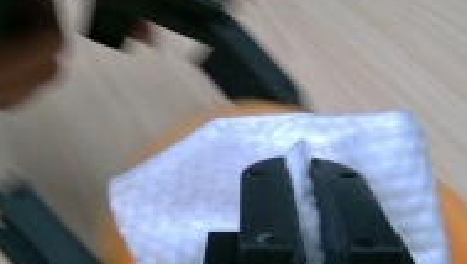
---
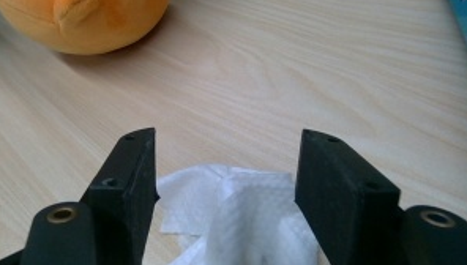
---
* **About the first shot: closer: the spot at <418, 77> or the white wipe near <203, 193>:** the white wipe near <203, 193>
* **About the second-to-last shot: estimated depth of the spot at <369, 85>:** 0.324 meters
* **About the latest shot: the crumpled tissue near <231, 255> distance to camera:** 0.129 meters
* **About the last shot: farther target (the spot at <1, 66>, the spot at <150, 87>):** the spot at <1, 66>
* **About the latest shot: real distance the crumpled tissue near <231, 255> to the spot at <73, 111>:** 0.163 meters
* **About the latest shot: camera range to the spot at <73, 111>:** 0.230 meters
